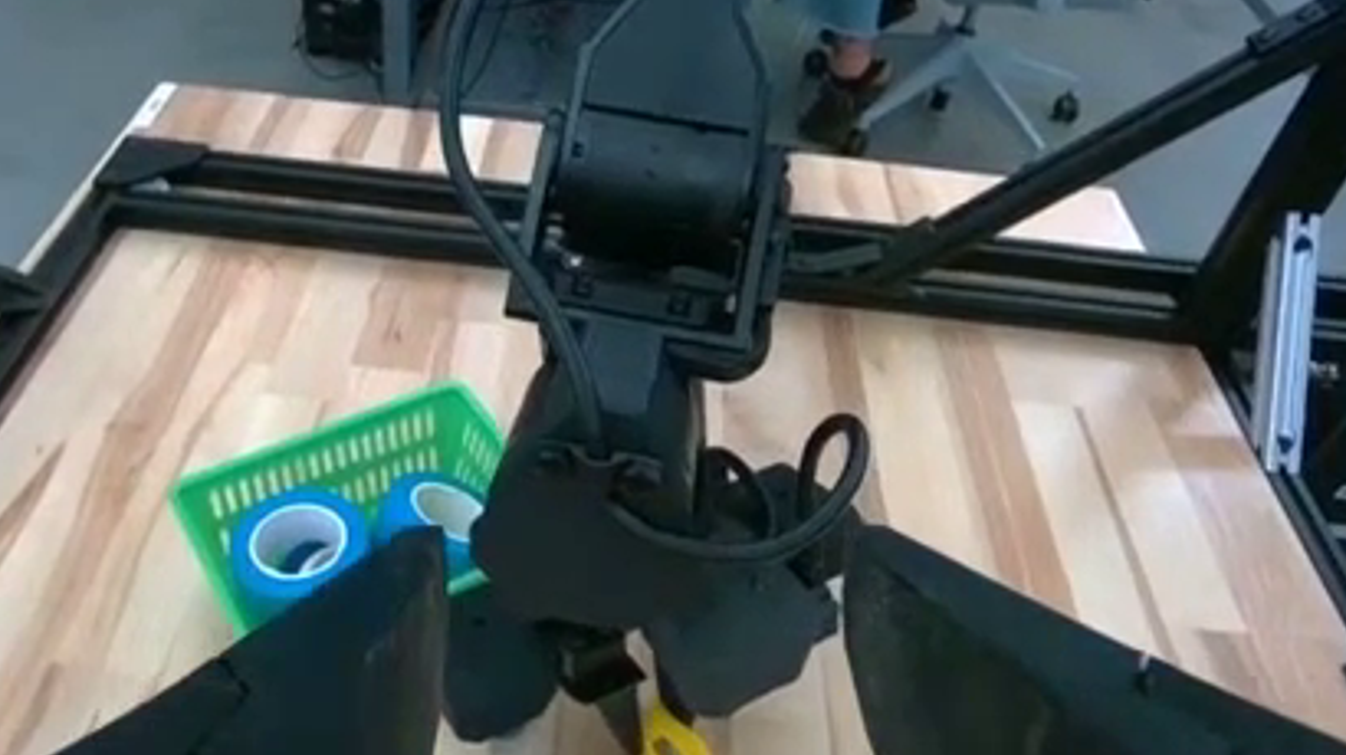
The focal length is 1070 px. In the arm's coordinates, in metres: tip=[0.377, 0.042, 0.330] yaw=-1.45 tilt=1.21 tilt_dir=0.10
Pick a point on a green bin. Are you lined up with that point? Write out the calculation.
Green bin: pixel (238, 494)
Where the gripper would land if lowered vertically: below the image
Offset right in the image ≈ -0.143 m
Offset up in the image ≈ 0.273 m
Image right, in the arm's axes = (cos(yaw), sin(yaw)) = (cos(-1.45), sin(-1.45)) = (0.121, -0.993)
Image up, in the arm's axes = (-sin(yaw), cos(yaw)) = (0.993, 0.121)
Move = offset right × image right + offset up × image up = -0.143 × (0.121, -0.993) + 0.273 × (0.993, 0.121) = (0.254, 0.175) m
Goal = tip + move = (0.377, 0.042) + (0.254, 0.175) = (0.631, 0.217) m
Distance to move = √(0.254² + 0.175²) = 0.308 m
Lined up (within 0.02 m)? 0.308 ≥ 0.02, so no
